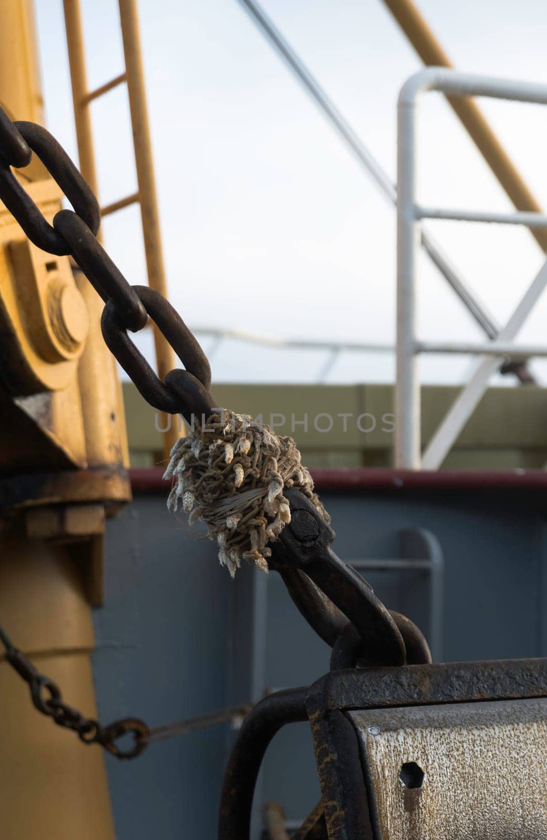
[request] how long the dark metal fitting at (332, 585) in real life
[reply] I'd guess 171 millimetres.
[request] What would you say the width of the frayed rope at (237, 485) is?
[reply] It measures about 119 millimetres.
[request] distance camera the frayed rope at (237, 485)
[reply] I'd estimate 1051 millimetres.
